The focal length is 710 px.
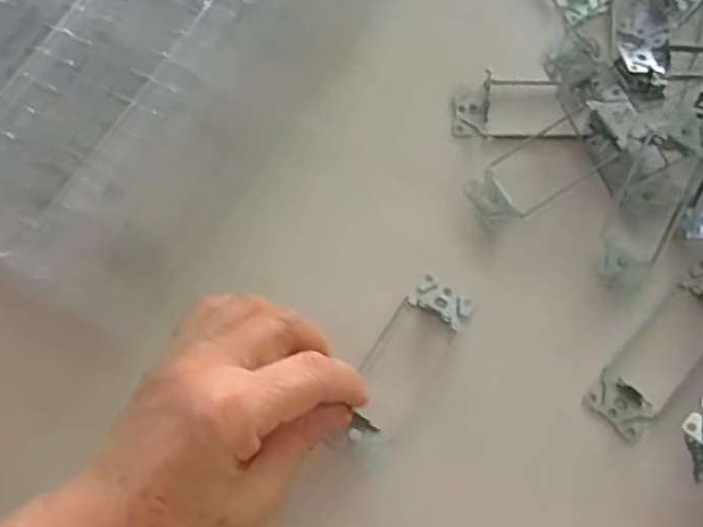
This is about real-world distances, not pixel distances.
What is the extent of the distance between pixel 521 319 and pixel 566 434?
63 mm

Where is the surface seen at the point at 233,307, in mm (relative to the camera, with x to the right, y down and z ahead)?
(-56, 21, 347)

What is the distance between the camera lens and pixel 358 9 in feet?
1.41

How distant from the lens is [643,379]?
0.38 metres

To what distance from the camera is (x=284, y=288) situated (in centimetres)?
40.5

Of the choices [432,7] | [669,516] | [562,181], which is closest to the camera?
[669,516]

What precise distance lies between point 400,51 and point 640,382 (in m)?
0.23

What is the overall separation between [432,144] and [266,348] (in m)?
0.17

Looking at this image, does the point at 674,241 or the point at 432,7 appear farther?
the point at 432,7

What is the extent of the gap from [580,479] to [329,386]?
14.2cm

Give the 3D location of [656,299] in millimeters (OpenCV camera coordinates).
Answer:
(167, 20, 385)

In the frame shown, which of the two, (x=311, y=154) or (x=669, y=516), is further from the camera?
(x=311, y=154)

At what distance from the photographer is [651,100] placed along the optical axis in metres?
0.42

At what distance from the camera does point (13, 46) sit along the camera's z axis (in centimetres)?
35.1

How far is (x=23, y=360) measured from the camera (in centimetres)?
39.5

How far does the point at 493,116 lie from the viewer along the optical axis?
0.42m

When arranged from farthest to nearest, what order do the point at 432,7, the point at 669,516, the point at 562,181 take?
the point at 432,7
the point at 562,181
the point at 669,516

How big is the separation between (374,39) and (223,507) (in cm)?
27.5

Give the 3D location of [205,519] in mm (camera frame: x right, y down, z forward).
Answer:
(-59, 103, 300)

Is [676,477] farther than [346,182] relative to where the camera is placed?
No

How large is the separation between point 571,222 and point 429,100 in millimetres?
112

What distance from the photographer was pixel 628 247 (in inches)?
15.30

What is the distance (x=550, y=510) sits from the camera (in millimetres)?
361
